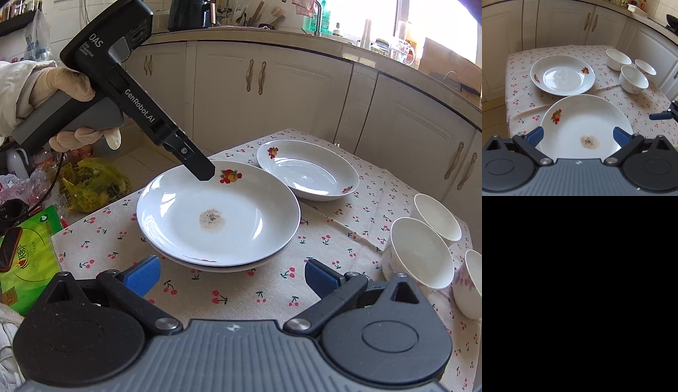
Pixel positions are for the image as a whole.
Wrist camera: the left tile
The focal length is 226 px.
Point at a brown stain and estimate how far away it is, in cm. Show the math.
Pixel: (216, 211)
Opposite edges: (200, 226), (222, 215)
Apparent size = √((222 - 200)² + (226 - 215)²) = 25 px
True size ≈ 2.9 cm
Depth = focal length × true size / apparent size = 226 × 2.9 / 25 = 26.2 cm
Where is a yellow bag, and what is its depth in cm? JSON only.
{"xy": [91, 184], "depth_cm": 97.7}
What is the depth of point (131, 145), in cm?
152.8
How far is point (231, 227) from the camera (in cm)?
25.0
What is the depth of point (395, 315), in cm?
5.0
